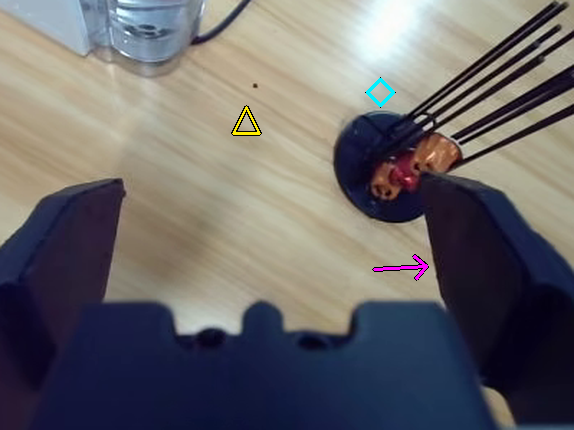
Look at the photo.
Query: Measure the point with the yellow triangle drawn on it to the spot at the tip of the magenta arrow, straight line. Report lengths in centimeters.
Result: 21.5
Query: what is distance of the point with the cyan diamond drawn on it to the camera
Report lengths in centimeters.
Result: 43.2
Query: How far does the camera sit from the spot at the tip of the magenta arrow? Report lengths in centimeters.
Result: 40.8
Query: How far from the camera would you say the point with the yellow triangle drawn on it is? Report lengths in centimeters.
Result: 38.2
